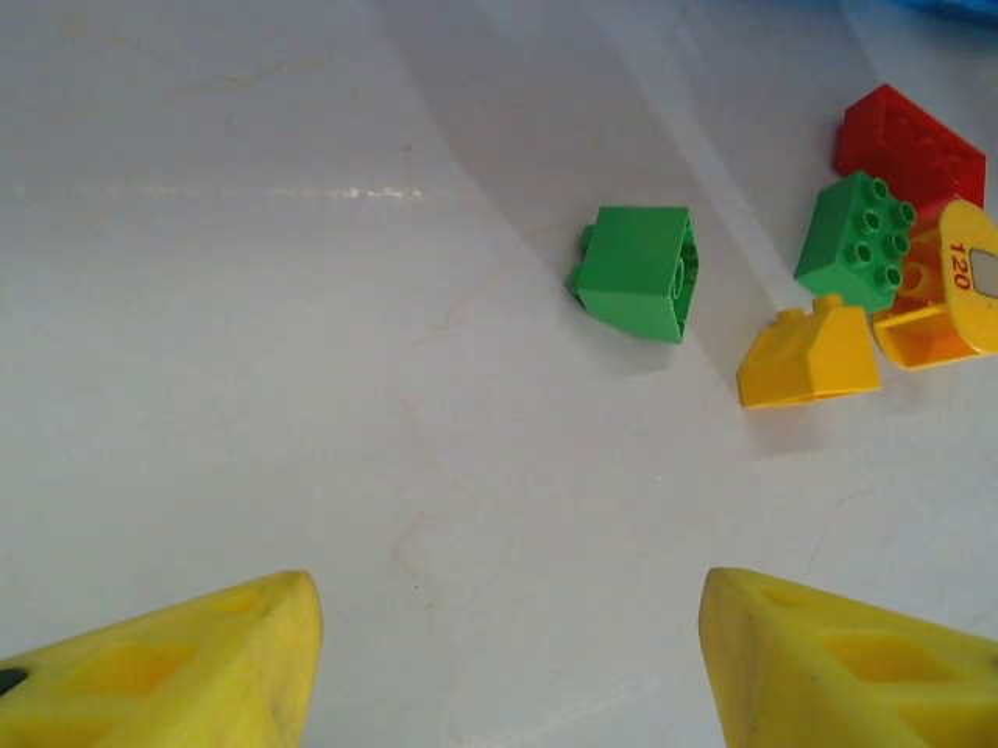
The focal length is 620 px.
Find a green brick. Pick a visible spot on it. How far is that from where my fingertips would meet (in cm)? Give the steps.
Where the fingertips would meet: at (510, 601), depth ≈ 9.4 cm
Green brick: at (637, 271), depth ≈ 18.2 cm
Ahead = object depth - fingertip depth = 18.2 - 9.4 = 8.8 cm
Right of the fingertips ≈ 3.9 cm
Down from the fingertips ≈ -6.5 cm
Distance = √(ahead² + right² + down²) = √(8.8² + 3.9² + (-6.5)²) = 11.6 cm
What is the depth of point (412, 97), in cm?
19.2
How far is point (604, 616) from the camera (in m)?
0.182
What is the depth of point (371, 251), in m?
0.178
